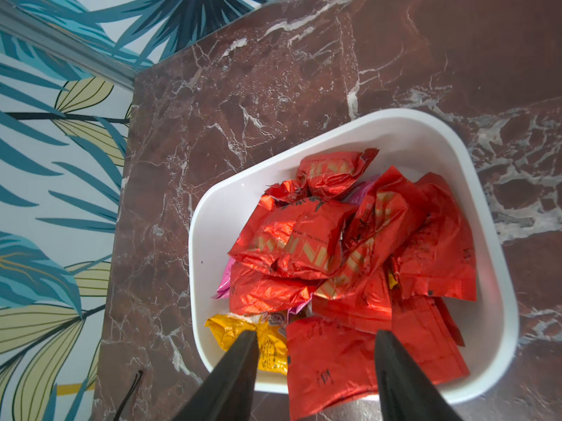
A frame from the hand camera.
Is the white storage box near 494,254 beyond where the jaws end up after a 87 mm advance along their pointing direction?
No
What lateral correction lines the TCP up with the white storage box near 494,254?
Maybe 9.2 cm to the right.
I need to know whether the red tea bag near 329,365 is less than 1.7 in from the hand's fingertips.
No
